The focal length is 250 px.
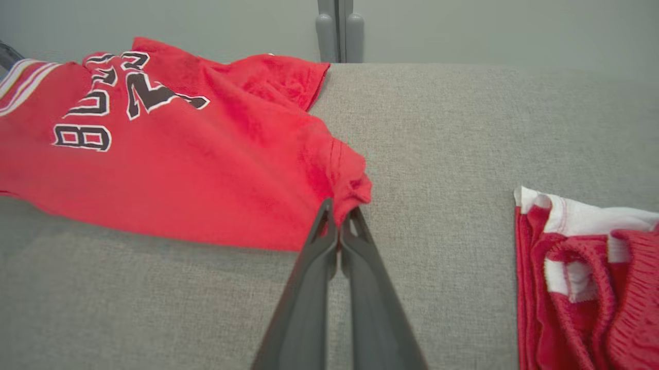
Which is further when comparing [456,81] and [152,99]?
[456,81]

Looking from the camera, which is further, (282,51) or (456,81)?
(282,51)

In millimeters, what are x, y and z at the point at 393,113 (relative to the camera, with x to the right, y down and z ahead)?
(64, -70, 254)

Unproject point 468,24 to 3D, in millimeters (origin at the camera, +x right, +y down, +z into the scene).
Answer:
(302, -345, 539)

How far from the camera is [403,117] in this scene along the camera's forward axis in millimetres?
251

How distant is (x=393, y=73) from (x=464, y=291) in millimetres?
235

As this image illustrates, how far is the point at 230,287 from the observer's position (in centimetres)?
18.1

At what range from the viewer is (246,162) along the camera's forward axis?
0.634 ft

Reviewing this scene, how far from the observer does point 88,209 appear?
20.6 cm

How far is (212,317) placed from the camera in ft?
0.57

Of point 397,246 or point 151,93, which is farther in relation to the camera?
point 151,93

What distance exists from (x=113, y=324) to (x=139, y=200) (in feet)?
0.30

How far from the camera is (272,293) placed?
0.18 m

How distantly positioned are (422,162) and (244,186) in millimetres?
150

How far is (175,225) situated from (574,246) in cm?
27.7

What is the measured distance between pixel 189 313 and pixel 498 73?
15.08 inches

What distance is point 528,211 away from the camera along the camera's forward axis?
188 millimetres

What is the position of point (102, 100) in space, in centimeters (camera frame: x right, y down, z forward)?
(-23.1, -8.4, 25.1)

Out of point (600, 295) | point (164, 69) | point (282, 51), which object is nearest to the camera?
point (600, 295)

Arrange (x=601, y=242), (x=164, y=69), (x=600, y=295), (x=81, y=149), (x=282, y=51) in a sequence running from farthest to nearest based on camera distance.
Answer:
(x=282, y=51)
(x=164, y=69)
(x=81, y=149)
(x=601, y=242)
(x=600, y=295)

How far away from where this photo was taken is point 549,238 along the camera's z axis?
170 mm

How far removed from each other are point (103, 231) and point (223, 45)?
0.62 m

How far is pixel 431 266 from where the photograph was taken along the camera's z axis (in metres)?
0.18
